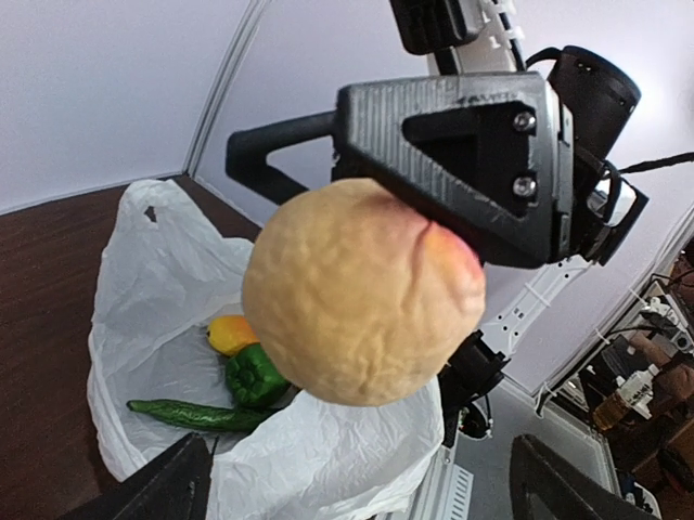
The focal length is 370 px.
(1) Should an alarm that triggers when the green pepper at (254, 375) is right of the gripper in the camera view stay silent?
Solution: yes
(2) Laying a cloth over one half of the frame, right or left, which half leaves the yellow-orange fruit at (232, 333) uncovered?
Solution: right
